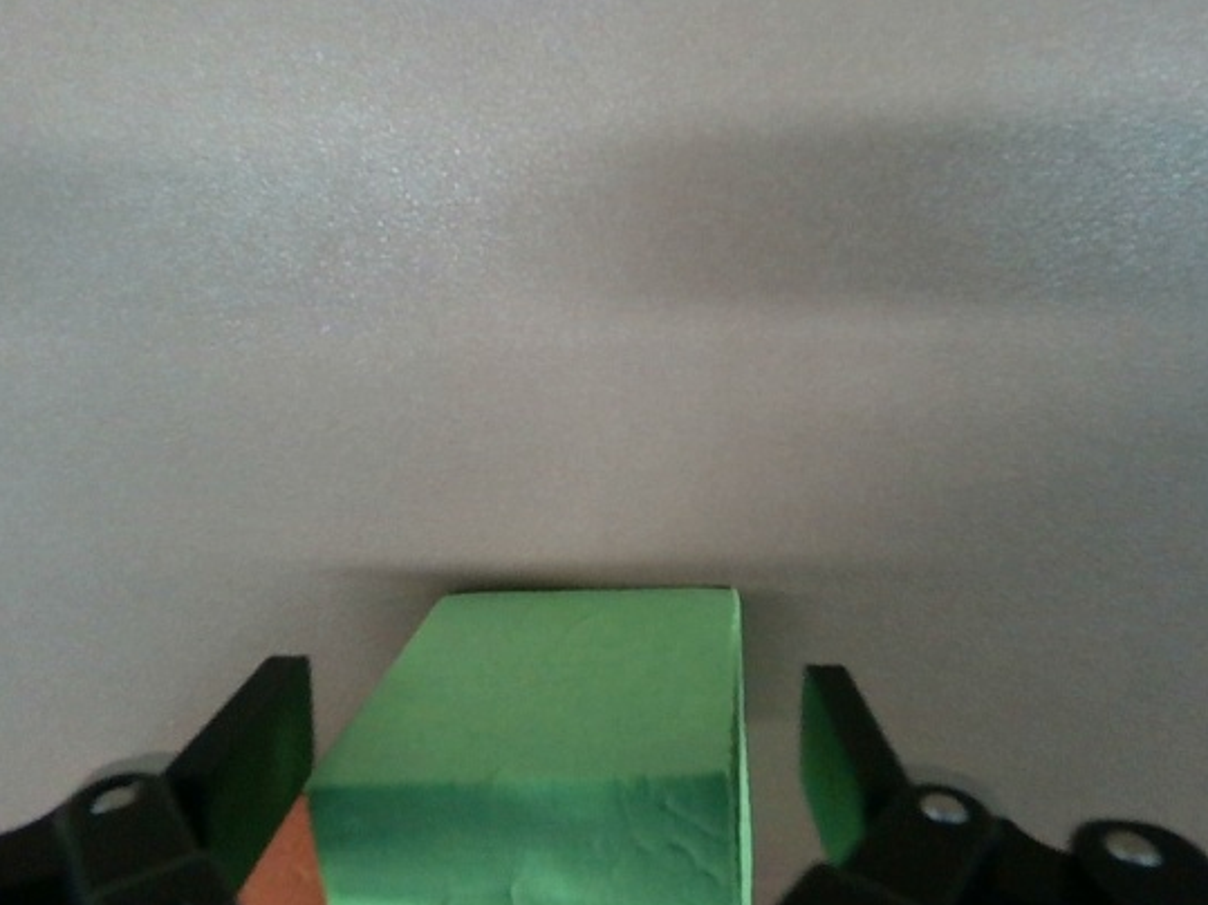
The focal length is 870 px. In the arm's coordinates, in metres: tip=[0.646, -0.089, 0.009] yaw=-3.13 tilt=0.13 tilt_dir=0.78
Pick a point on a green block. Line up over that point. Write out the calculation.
Green block: pixel (539, 744)
Spot straight below the gripper: (557, 711)
Gap right in the image ~ 0.004 m
Gap up in the image ~ 0.018 m (measured in the arm's xy plane; from this camera angle, the point appears below the landing spot)
Image right, in the arm's axes = (cos(yaw), sin(yaw)) = (cos(-3.13), sin(-3.13)) = (-1.000, -0.012)
Image up, in the arm's axes = (-sin(yaw), cos(yaw)) = (0.012, -1.000)
Move = gap right * image right + gap up * image up = 0.004 * (-1.000, -0.012) + 0.018 * (0.012, -1.000) = (-0.004, -0.018) m
Goal = tip + move = (0.646, -0.089) + (-0.004, -0.018) = (0.642, -0.107) m
Length of the move = sqrt((-0.004)**2 + (-0.018)**2) = 0.018 m
Already lined up (within 0.02 m)? 0.018 < 0.02, so yes
